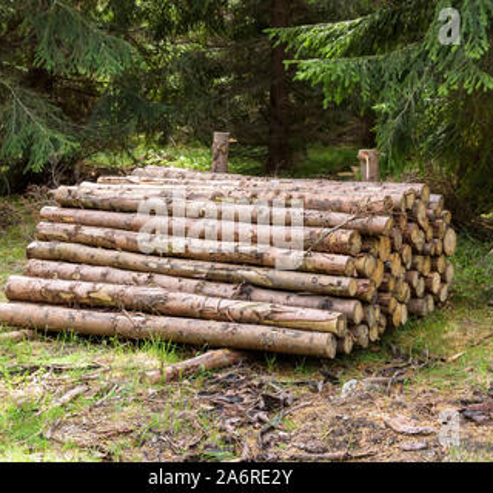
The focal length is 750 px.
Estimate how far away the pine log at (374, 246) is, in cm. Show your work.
Opposite edges: (361, 248), (391, 248)
True size ≈ 27.4 cm
Apparent size = 391 - 361 = 30 px
Distance from the camera = focal length * true size / apparent size = 750 * 27.4 / 30 = 685.0 cm
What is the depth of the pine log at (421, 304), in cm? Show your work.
Opposite edges: (407, 305), (434, 305)
True size ≈ 28.1 cm
Apparent size = 434 - 407 = 27 px
Distance from the camera = focal length * true size / apparent size = 750 * 28.1 / 27 = 780.6 cm
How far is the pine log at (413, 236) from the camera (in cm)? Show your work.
Opposite edges: (405, 227), (424, 246)
True size ≈ 25.8 cm
Apparent size = sqrt((424 - 405)^2 + (246 - 227)^2) = 27 px
Distance from the camera = focal length * true size / apparent size = 750 * 25.8 / 27 = 716.7 cm
